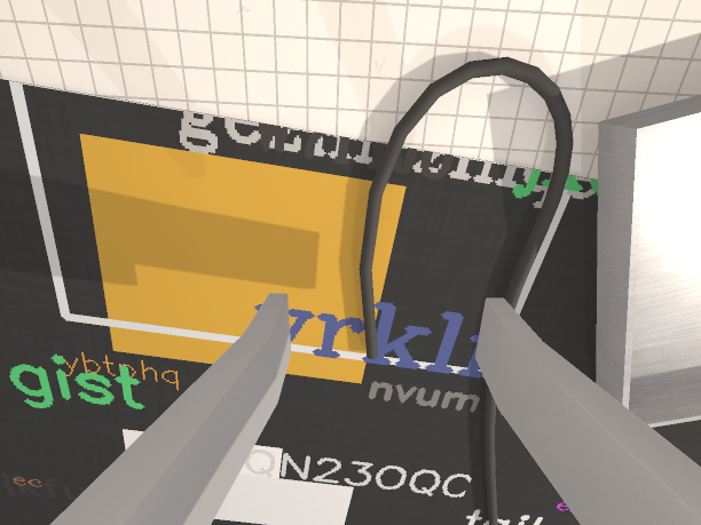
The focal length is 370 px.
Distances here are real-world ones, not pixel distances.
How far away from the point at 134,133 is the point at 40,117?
0.03 metres

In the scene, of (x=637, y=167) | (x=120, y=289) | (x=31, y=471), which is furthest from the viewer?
(x=31, y=471)

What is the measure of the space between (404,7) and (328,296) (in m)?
0.10

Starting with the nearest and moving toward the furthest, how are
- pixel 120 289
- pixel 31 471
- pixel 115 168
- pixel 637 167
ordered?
pixel 637 167, pixel 115 168, pixel 120 289, pixel 31 471

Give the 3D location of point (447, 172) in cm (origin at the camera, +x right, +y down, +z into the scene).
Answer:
(3.2, -3.0, 12.5)

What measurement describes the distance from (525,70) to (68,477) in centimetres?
28.0

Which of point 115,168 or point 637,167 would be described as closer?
point 637,167

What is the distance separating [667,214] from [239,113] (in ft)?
0.48

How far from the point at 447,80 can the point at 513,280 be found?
0.07 meters

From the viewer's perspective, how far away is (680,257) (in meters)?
0.13

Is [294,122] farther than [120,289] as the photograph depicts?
No

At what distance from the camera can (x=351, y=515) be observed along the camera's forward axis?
212 mm

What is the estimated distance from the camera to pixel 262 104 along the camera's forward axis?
0.12 meters

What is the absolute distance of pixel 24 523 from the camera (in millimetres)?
221

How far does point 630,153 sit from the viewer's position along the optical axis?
0.349 ft

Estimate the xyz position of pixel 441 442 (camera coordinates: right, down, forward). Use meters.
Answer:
(0.045, 0.088, 0.184)

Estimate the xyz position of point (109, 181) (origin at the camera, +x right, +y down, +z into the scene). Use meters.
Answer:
(-0.083, -0.028, 0.129)

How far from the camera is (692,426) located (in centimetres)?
17.6

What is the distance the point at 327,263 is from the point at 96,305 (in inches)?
3.78

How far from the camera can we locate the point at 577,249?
5.40 inches

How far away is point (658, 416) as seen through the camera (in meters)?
0.15

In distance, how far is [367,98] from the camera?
11.7 centimetres
